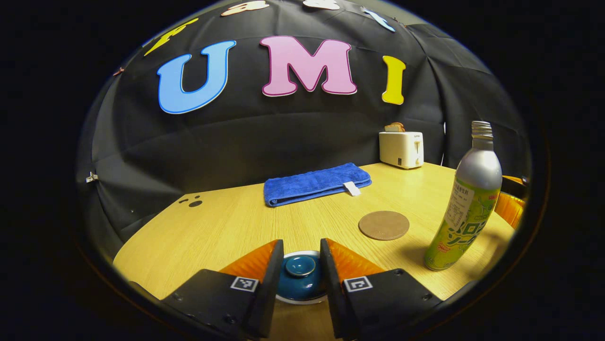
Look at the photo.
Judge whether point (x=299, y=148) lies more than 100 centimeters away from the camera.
no
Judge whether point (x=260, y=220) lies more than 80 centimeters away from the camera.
no
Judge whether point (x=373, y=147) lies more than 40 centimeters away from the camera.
yes
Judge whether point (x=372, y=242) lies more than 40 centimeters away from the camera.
no
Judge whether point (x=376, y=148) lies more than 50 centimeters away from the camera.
yes
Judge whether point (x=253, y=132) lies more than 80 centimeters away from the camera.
no
